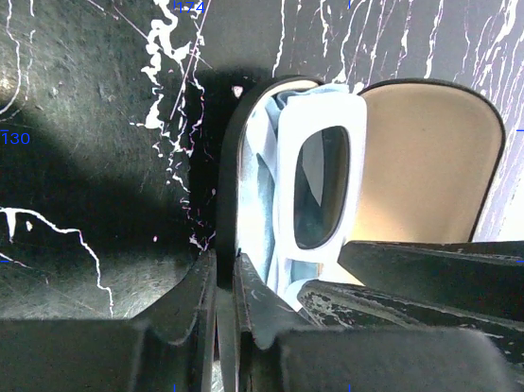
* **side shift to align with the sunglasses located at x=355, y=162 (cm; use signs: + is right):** 5
